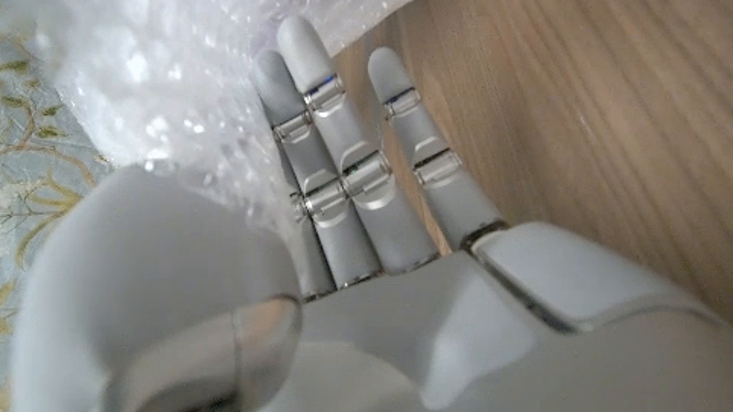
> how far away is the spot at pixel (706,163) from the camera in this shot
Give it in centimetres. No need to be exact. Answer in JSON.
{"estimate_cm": 13}
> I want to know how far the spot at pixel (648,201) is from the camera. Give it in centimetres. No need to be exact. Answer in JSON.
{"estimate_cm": 15}
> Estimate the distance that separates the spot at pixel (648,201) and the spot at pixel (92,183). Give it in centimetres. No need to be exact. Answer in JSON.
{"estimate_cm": 60}
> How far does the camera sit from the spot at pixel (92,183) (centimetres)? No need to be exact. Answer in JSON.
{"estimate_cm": 45}
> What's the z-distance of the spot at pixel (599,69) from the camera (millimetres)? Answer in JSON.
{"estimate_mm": 168}
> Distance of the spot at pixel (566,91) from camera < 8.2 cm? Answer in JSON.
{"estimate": false}
